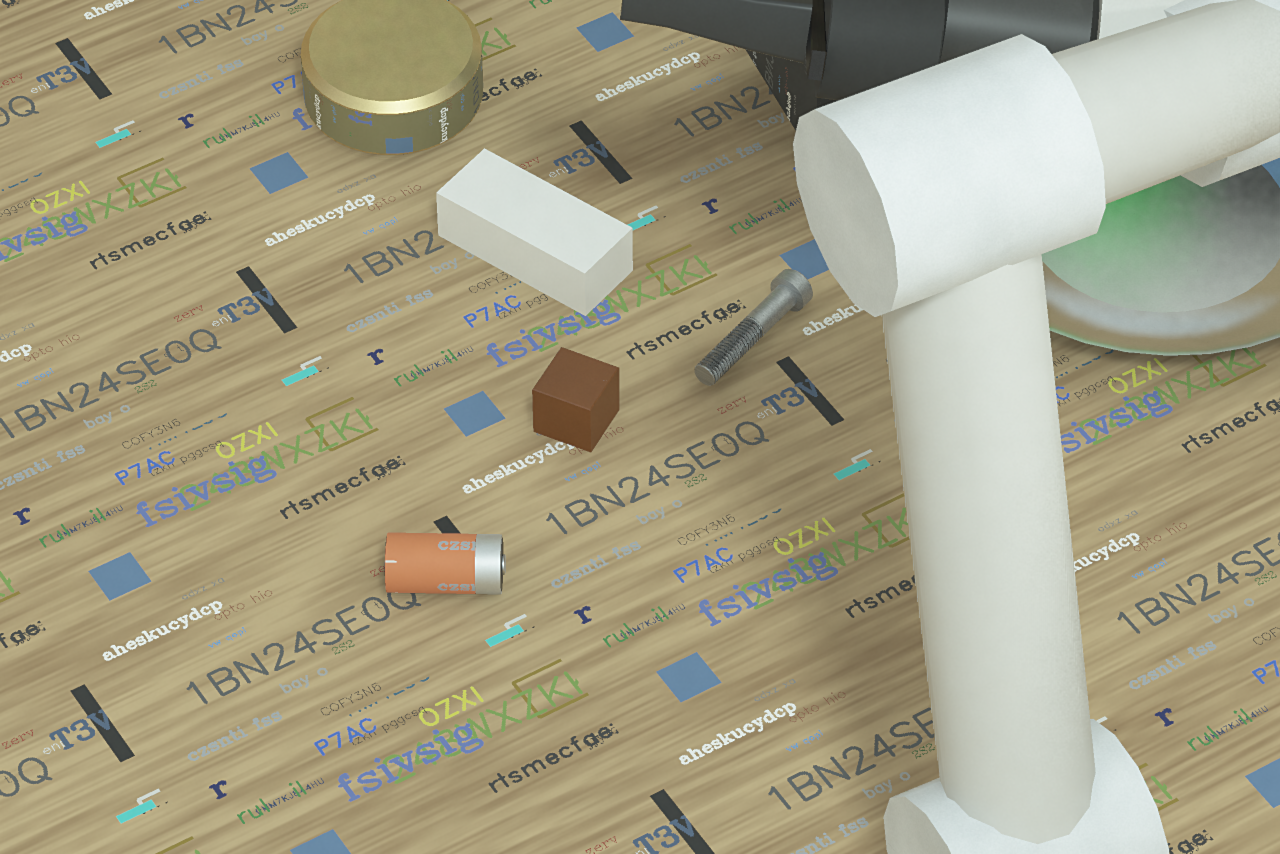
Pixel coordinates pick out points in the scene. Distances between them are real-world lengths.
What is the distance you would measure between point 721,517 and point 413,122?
10.43 inches

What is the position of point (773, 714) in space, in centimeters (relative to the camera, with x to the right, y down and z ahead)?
(5.7, 12.2, 213.1)

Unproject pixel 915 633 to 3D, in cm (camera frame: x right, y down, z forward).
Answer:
(11.8, 8.9, 216.0)

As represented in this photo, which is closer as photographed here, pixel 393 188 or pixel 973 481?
pixel 973 481

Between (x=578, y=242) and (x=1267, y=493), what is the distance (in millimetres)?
331

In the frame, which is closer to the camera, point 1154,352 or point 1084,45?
point 1084,45

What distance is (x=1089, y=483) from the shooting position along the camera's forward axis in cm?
221.8

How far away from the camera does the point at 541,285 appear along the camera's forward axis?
2.293 metres

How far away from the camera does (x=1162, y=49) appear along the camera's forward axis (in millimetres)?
1835

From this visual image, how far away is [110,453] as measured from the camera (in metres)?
2.232

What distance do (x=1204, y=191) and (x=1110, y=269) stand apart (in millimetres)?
68

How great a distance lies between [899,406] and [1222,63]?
207 mm

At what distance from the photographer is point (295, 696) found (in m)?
2.138

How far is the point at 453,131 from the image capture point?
235.5 centimetres

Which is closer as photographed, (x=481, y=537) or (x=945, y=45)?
(x=945, y=45)

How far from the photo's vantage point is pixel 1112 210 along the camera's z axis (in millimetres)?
2325

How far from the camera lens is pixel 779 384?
225.8 centimetres
